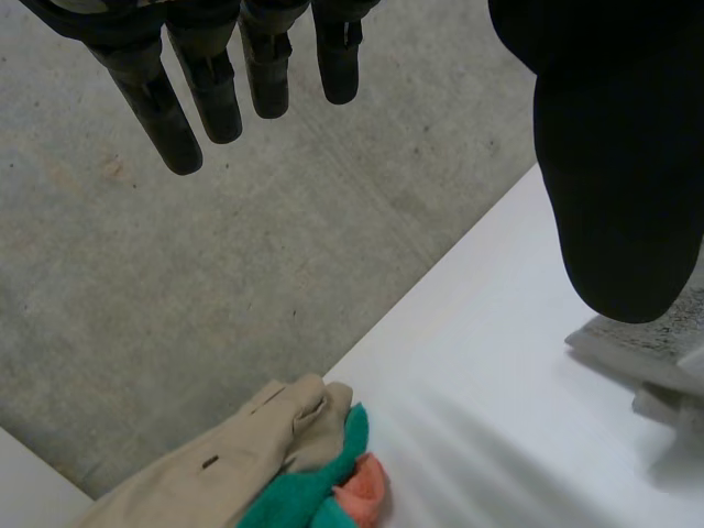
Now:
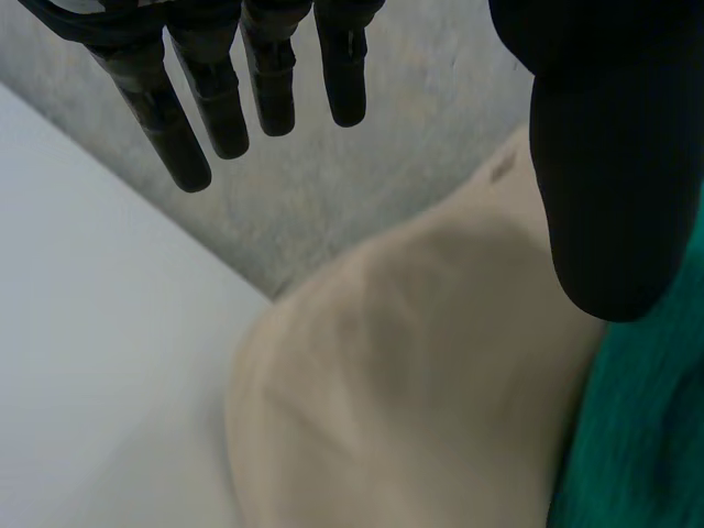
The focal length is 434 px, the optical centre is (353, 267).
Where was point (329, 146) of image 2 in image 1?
[146, 361]
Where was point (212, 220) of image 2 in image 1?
[34, 415]
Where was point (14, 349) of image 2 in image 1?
out of view
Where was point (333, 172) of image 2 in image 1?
[148, 380]
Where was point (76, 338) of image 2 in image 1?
out of view
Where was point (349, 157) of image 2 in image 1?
[162, 370]
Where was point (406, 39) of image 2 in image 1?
[215, 289]
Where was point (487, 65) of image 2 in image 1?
[274, 310]
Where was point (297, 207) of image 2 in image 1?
[114, 406]
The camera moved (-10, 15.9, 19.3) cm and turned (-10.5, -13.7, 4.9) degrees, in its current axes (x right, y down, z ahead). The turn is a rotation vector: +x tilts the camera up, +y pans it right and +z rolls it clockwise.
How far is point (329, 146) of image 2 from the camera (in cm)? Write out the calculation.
Match in image 1: (146, 361)
Lens distortion: small
Corrected for the turn = (146, 361) rotated by (10.5, 13.7, -4.9) degrees = (270, 287)
Shift in y = 287 - 146 = 141 px
Pixels from centre = 287 - 267 = 20 px
Depth = (focal length * move down - pixels from centre * move ahead) / shift = (434 * 15.9 - 20 * 19.3) / 141 = (6900.6 - 386) / 141 = 6514.6 / 141 = 46.2 cm
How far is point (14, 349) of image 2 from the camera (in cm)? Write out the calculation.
Match in image 1: out of view, so can't triangulate
Depth: about 25.9 cm
